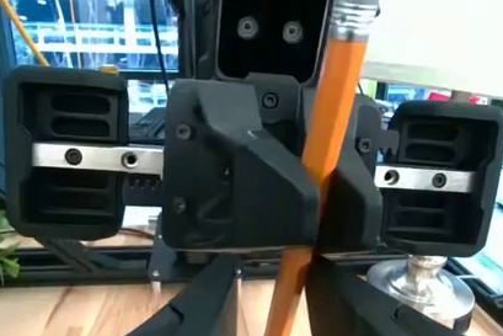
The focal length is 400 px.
Right now, the orange pencil at (356, 5) is 6.6 cm from the gripper tips.
